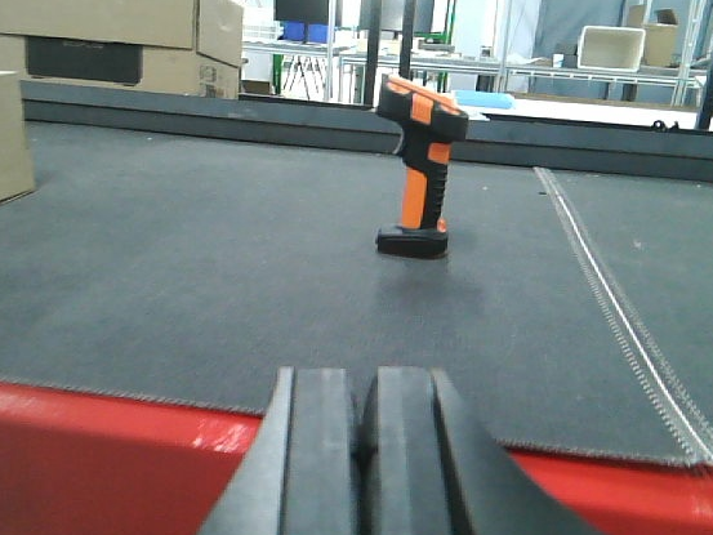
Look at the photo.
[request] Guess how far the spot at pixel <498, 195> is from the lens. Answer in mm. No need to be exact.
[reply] 841
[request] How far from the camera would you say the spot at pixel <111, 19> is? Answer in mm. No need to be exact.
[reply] 1234
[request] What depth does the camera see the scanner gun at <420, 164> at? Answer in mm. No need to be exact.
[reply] 605
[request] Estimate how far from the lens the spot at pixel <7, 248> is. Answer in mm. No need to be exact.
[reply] 648
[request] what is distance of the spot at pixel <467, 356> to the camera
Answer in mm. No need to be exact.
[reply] 448
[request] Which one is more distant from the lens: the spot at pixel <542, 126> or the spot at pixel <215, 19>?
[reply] spot at pixel <215, 19>
